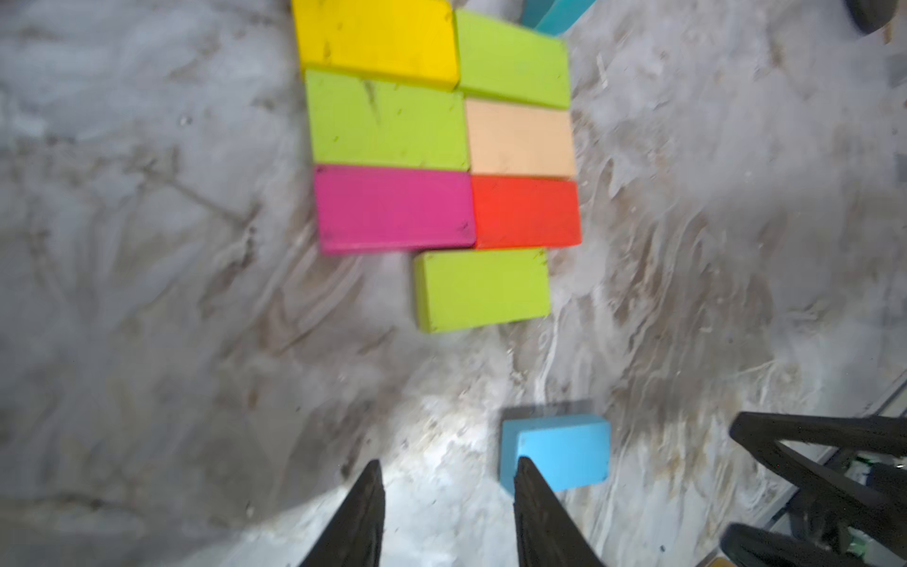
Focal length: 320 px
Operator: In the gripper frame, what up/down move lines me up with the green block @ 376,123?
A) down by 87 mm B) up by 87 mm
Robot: B
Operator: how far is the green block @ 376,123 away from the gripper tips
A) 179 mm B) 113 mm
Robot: B
